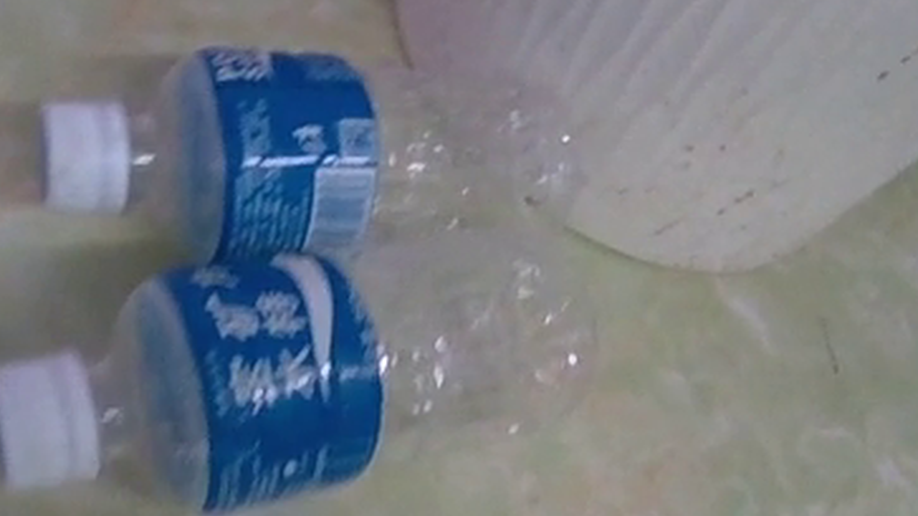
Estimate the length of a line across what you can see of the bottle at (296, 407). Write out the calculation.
True span ≈ 5.8 cm
Opposite edges: (276, 258), (307, 489)
Span in the image = √((307 − 276)² + (489 − 258)²) = 233 px
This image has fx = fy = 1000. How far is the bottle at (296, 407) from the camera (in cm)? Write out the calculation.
Distance from the camera = focal length × true span / span in the image = 1000 × 5.8 / 233 = 24.9 cm
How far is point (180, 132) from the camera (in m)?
0.274
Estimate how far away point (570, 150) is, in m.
0.322
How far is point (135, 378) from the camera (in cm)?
23.6
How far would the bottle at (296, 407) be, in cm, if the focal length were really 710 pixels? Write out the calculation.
Distance from the camera = focal length × true span / span in the image = 710 × 5.8 / 233 = 17.7 cm
